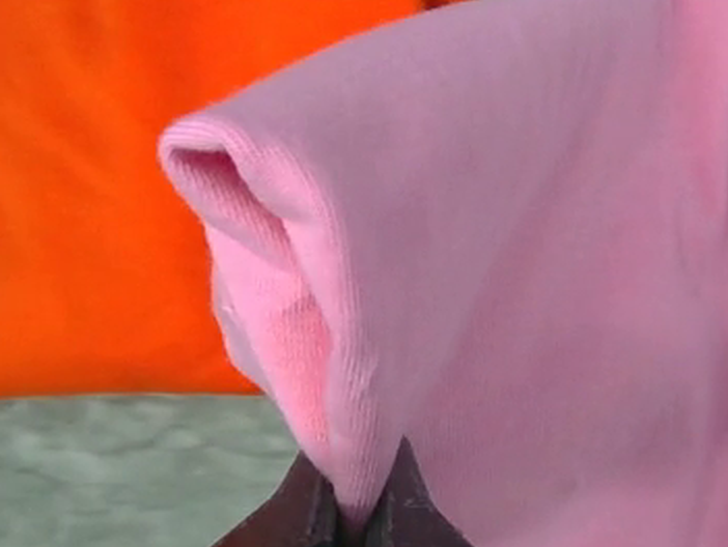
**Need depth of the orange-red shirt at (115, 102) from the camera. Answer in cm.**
28

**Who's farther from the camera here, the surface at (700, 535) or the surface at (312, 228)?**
surface at (700, 535)

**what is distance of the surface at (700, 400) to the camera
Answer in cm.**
21

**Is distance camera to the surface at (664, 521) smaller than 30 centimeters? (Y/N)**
Y

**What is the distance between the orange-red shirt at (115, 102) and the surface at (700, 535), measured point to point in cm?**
22

